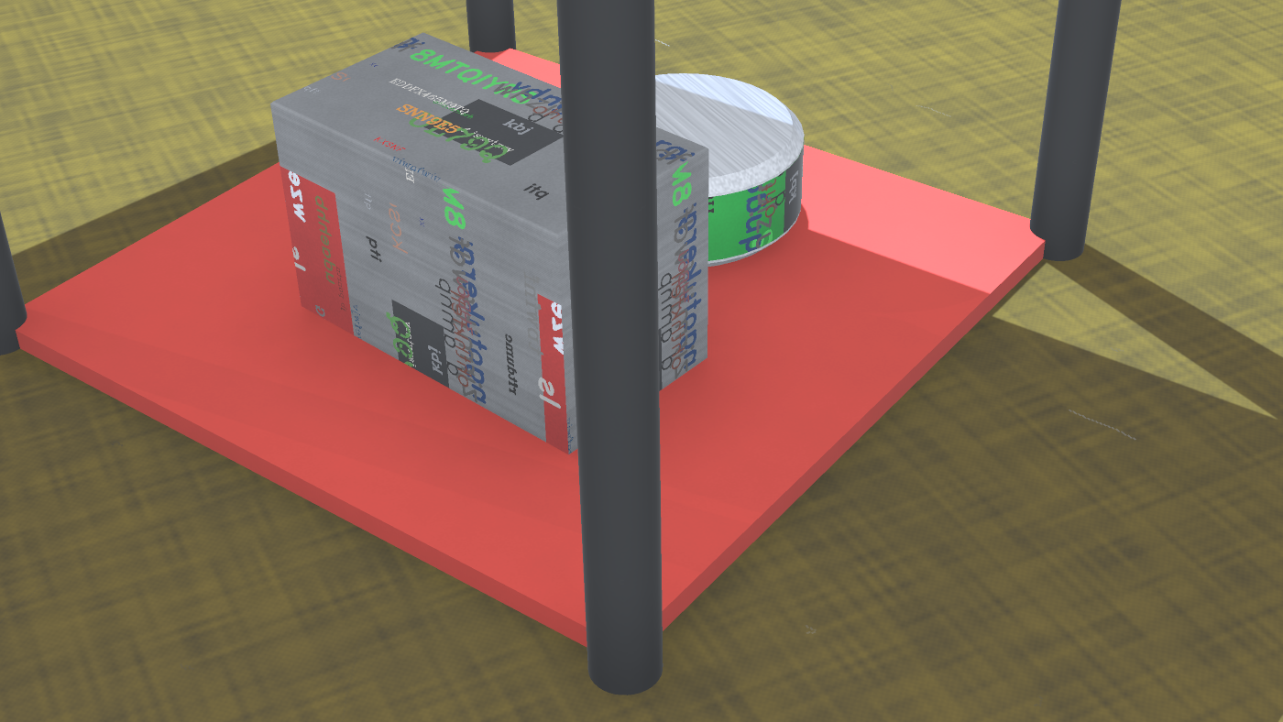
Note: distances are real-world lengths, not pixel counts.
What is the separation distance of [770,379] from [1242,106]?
0.903 feet

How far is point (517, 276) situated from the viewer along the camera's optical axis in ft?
1.661

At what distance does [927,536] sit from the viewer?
0.511 metres

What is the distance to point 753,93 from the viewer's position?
64.0 cm

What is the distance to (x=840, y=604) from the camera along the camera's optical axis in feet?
1.603

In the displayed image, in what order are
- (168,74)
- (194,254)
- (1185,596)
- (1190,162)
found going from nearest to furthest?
(1185,596) < (194,254) < (1190,162) < (168,74)

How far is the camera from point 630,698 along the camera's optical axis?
0.462 meters

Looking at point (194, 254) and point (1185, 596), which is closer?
point (1185, 596)

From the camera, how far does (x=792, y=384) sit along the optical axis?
55.8 cm

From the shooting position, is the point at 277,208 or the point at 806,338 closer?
the point at 806,338

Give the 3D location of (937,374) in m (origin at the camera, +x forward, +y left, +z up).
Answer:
(0.573, -0.095, -0.004)

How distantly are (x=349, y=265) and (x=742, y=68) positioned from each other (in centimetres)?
24.8

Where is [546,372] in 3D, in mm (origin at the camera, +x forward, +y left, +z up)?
(518, 27, -3)

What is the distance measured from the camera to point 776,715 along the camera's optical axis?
0.456 m

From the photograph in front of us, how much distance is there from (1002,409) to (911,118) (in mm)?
190

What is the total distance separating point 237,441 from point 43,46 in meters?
0.319

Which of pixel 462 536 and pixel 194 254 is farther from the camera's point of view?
pixel 194 254

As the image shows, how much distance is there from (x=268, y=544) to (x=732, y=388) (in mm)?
149

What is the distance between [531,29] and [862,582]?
1.216 feet

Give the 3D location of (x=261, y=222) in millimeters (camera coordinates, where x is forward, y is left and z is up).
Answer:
(642, 136, 50)

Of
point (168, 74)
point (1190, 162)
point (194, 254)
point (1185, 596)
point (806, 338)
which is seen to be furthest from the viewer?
point (168, 74)

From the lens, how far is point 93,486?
0.535 meters

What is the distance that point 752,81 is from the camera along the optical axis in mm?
741
